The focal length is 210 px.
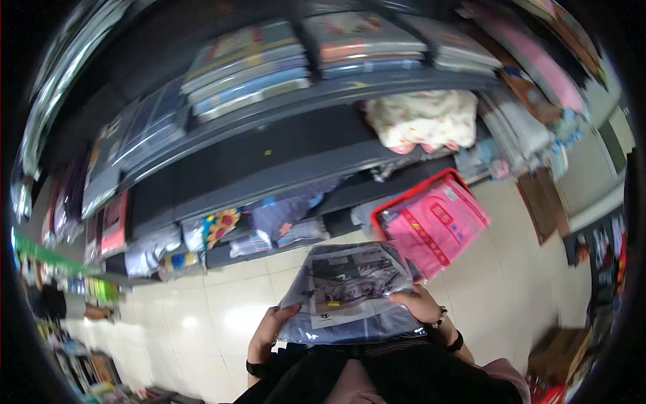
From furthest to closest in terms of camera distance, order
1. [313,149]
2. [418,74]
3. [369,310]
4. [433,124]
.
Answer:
[313,149], [433,124], [418,74], [369,310]

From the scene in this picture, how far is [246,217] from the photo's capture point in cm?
85.2

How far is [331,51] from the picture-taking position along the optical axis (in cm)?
33.8

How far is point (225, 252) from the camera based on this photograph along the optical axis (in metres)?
1.19

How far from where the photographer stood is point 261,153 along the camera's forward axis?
0.71m

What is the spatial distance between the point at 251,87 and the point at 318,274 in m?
0.44

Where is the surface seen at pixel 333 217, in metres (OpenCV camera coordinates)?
(0.046, 0.103, 1.215)

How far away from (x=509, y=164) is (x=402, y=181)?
0.58 meters

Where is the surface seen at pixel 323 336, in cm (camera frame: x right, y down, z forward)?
(-0.4, 23.2, 29.7)

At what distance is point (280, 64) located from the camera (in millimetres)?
321

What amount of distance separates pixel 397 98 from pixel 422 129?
14.2 centimetres

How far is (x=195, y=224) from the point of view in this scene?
0.86 m

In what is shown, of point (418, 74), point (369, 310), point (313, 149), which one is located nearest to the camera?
point (369, 310)

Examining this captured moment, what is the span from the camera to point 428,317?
10.73 inches

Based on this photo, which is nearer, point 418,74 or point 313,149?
point 418,74

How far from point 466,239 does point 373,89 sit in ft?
1.90

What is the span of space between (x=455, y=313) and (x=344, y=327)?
51.09 inches

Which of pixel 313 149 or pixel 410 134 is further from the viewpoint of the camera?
pixel 313 149

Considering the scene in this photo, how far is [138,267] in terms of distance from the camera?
2.509ft

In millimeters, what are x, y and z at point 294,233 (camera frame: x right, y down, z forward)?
(-183, 195, 1192)

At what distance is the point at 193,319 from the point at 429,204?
187.7cm

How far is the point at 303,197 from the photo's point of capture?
33.05 inches

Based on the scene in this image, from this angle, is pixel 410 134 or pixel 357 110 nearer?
pixel 410 134
